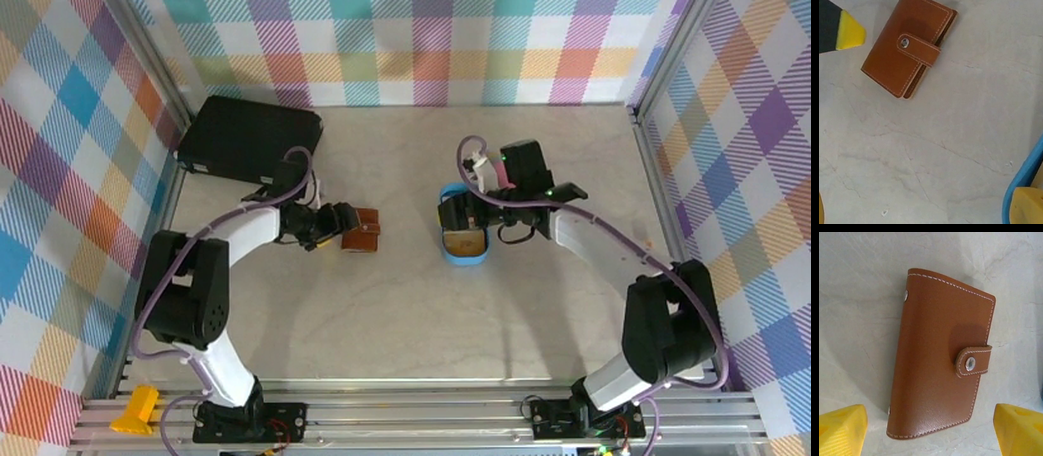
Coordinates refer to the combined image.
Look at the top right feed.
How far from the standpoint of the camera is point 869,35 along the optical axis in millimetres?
358

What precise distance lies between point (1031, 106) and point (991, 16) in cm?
9.7

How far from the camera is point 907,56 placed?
29.5 centimetres

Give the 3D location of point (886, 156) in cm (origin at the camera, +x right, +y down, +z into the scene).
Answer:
(-4.7, 4.7, 30.5)

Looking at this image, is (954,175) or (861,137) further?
(861,137)

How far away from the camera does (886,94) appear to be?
1.057 ft

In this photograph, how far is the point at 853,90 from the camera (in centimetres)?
35.1

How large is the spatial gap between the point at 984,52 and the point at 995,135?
0.261 ft

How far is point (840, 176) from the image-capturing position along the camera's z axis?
13.13 inches

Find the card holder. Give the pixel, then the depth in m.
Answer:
(909, 43), 0.290 m

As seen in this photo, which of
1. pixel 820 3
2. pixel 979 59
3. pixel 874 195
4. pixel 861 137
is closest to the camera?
pixel 820 3

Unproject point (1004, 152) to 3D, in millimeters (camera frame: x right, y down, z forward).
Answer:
(61, 33, 245)

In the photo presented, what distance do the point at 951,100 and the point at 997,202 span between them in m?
0.10

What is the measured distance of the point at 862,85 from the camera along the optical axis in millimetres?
345

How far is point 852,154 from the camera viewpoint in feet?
1.09

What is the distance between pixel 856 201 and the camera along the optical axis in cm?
31.4

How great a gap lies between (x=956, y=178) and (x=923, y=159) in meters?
0.04

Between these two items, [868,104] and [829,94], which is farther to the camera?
[829,94]
